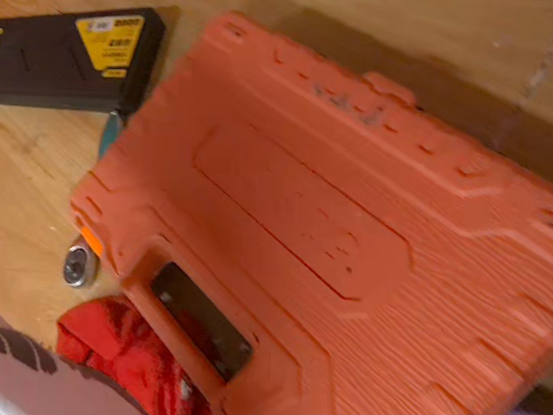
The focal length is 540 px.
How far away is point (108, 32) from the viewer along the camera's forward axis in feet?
1.562

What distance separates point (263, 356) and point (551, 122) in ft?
0.668

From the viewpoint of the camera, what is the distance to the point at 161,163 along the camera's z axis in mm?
373

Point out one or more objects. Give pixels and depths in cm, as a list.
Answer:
- black box (65, 57): 48.6 cm

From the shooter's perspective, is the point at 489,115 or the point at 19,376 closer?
the point at 19,376

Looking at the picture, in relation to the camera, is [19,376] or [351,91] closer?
[19,376]

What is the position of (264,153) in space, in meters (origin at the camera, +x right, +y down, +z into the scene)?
(-0.011, -0.031, 0.354)

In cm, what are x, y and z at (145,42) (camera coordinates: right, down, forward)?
(-11.3, -13.4, 46.5)

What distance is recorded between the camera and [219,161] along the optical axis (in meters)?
0.360

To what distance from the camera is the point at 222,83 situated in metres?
0.381

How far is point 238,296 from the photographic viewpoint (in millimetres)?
325

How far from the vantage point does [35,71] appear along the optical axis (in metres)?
0.494

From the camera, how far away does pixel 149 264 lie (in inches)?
14.20

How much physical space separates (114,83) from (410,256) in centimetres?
27.4

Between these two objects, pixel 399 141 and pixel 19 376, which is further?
pixel 399 141

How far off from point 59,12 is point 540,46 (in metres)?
0.417

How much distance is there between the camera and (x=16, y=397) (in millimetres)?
156

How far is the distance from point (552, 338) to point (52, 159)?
15.21 inches
